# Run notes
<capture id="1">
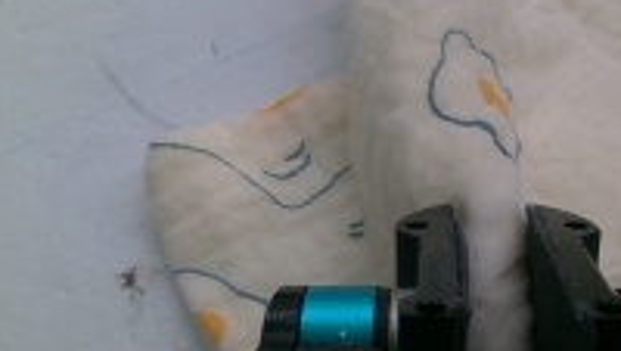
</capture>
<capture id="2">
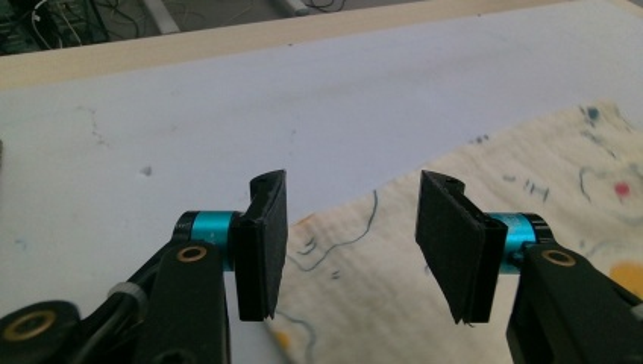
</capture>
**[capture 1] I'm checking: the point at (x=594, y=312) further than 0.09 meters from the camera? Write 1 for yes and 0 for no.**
0

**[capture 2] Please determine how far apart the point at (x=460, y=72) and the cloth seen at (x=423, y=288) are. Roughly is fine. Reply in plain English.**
About 0.19 meters apart.

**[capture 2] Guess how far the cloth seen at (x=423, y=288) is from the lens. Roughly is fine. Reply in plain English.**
0.15 meters from the camera.

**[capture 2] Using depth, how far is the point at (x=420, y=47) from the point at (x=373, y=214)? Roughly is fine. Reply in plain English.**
approx 0.18 meters

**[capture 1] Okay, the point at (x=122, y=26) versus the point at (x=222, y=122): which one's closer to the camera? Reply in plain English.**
The point at (x=222, y=122), by the look of it.

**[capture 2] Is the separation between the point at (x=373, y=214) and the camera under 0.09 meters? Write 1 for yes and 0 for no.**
0

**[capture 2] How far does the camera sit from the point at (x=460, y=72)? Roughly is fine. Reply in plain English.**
Around 0.26 meters.

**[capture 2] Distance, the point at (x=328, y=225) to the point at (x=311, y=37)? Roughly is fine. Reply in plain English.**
My estimate is 0.18 meters.

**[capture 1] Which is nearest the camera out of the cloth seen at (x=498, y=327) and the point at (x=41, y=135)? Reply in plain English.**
The cloth seen at (x=498, y=327) is closest.

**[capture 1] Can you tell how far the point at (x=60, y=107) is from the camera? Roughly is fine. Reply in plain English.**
About 0.15 meters from the camera.

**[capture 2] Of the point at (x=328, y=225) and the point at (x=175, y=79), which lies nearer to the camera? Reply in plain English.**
The point at (x=328, y=225) is nearer.

